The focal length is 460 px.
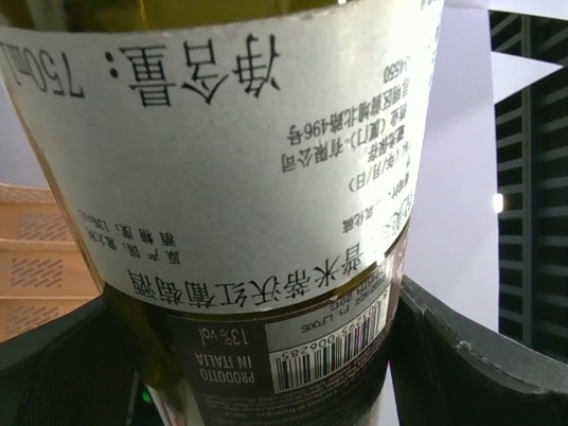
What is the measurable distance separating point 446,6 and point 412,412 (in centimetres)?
98.8

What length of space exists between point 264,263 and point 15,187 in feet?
2.37

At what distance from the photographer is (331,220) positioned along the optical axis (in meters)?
0.07

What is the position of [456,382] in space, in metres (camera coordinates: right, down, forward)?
(0.028, 0.027, 0.073)

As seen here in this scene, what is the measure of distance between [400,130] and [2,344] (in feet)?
0.26

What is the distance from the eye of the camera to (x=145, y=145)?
0.06m

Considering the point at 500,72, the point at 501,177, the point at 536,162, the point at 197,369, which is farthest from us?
the point at 501,177

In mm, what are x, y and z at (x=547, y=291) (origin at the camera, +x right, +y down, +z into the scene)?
(1433, 430, 2481)

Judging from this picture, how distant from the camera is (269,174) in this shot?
0.200 ft

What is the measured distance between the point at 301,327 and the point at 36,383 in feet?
0.14

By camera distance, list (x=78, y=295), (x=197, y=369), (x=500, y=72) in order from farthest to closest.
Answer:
1. (x=500, y=72)
2. (x=78, y=295)
3. (x=197, y=369)

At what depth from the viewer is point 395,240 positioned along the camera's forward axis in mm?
84

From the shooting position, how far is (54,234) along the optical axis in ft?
2.55

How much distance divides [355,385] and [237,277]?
0.145 ft

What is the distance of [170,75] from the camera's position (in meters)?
0.05

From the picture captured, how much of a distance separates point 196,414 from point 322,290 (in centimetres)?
4.4

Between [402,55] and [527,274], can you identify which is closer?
[402,55]

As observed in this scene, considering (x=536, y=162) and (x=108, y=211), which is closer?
(x=108, y=211)

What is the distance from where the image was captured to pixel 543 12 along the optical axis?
0.92 m

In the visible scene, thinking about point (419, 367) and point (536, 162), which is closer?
point (419, 367)

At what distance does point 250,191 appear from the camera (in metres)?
0.06

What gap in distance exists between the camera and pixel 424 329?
0.09m

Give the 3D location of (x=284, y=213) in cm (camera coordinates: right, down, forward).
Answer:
(0.0, 0.0, 6.5)
